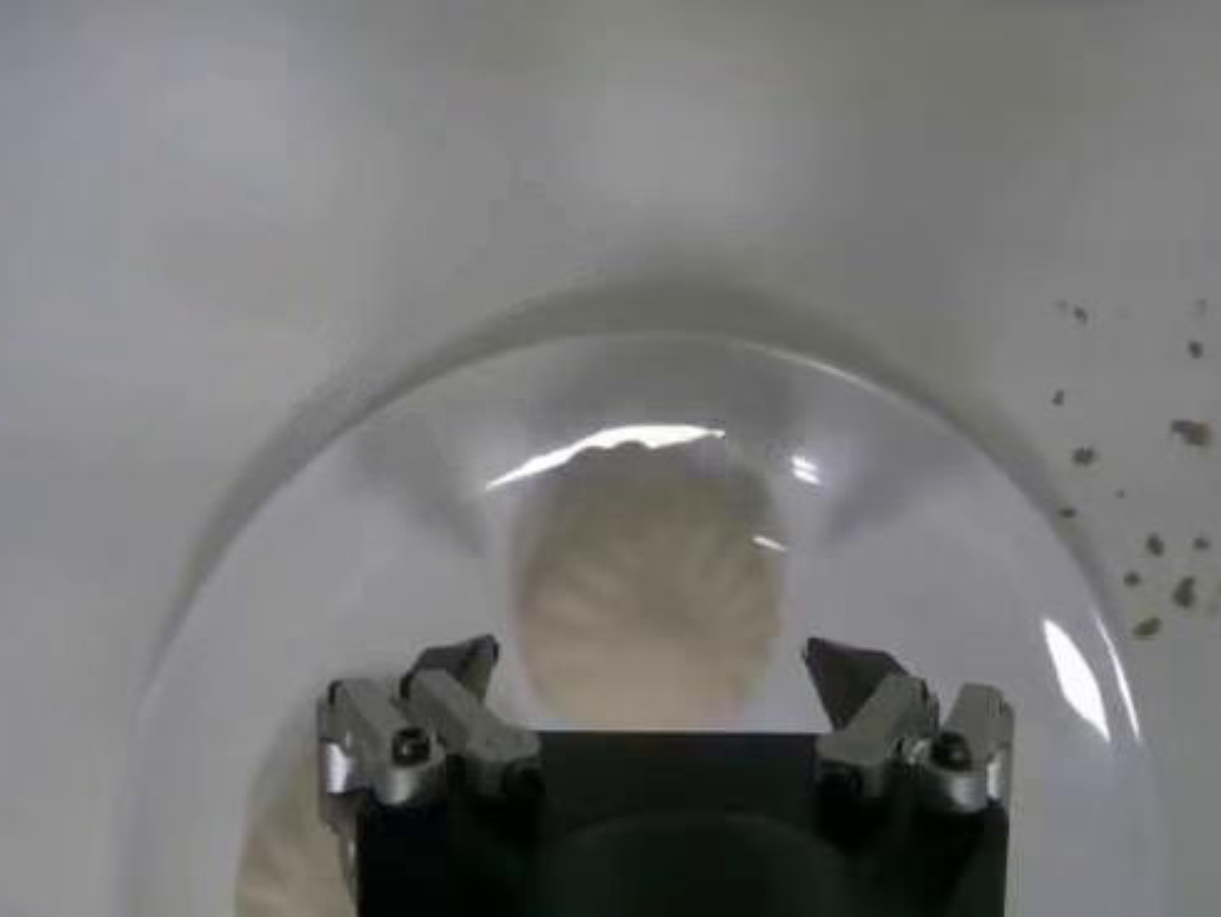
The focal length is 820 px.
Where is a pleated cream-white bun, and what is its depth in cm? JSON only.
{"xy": [649, 586], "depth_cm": 25.8}
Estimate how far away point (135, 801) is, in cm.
23.6
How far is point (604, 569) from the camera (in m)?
0.26
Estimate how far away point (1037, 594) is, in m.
0.26
